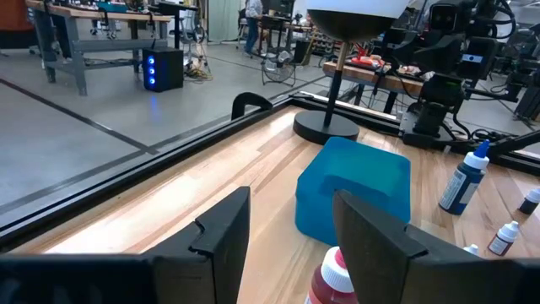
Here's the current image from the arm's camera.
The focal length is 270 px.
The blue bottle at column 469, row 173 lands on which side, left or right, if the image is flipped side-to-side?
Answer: left
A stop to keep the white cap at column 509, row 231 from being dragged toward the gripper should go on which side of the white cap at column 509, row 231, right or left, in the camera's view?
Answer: left
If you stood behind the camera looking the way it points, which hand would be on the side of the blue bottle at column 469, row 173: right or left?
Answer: right
